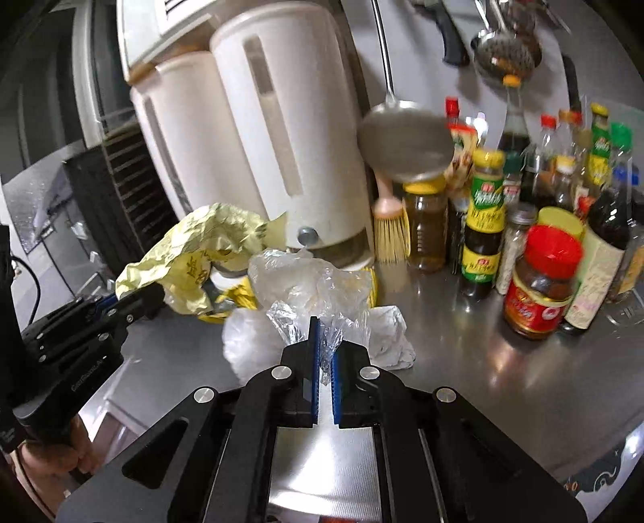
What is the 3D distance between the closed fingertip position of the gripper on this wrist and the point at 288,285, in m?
0.031

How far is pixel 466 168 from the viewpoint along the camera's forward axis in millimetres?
256

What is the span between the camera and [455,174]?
27.3cm

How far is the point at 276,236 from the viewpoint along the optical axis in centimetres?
15.4

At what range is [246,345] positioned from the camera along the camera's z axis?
0.253 meters

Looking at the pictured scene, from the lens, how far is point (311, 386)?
73mm

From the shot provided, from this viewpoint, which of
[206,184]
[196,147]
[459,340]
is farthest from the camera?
[206,184]

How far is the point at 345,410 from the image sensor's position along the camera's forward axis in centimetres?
6.3

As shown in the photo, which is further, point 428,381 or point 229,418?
point 428,381

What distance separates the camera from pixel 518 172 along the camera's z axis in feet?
0.779

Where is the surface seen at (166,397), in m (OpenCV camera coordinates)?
(-0.210, 0.180, 0.251)

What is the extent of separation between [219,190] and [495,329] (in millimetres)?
410

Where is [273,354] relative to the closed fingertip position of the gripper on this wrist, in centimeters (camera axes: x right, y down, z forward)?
(-5.2, 5.9, 12.0)

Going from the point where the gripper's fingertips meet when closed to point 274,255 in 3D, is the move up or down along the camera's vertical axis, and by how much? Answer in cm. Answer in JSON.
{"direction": "up", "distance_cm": 4.2}

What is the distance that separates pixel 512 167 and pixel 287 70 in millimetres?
301

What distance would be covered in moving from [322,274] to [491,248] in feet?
0.725

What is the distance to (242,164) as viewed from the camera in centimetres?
33.8

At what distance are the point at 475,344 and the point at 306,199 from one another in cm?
26.3

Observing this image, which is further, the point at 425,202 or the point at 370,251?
the point at 370,251

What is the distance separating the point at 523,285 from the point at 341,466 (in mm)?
244

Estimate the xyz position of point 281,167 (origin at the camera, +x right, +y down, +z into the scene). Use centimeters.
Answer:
(-4.6, -11.4, 27.4)

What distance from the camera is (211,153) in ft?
0.976

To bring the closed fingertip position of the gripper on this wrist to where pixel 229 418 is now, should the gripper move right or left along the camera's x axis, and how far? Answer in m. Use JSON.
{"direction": "left", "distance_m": 0.028}

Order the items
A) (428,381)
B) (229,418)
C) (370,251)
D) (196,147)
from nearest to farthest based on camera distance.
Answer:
1. (229,418)
2. (428,381)
3. (196,147)
4. (370,251)

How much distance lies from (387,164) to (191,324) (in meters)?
0.387

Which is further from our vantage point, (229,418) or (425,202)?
(425,202)

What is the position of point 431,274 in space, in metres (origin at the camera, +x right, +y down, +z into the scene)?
(0.164, 0.015, 0.342)
